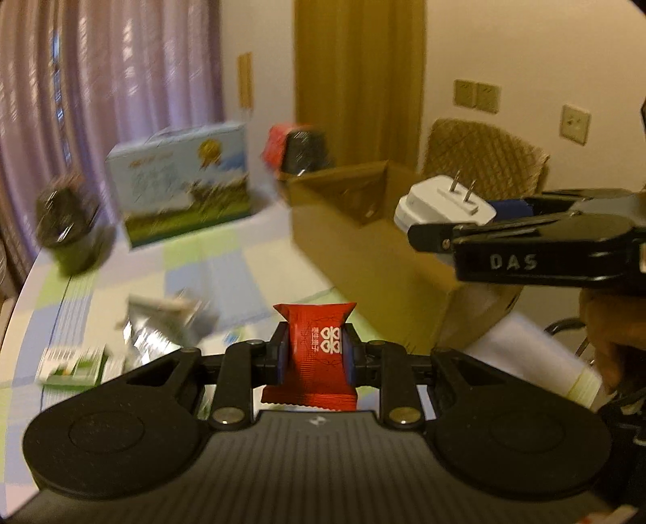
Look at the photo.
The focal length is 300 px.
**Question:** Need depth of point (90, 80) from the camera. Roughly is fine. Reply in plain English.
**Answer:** Roughly 90 cm.

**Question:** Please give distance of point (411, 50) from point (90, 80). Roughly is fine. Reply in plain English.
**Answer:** They're about 136 cm apart.

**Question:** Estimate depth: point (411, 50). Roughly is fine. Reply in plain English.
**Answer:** 80 cm, roughly.

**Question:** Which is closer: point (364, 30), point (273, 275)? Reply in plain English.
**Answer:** Point (273, 275) is in front.

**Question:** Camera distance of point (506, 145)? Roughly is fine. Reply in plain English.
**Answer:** It's about 68 cm away.

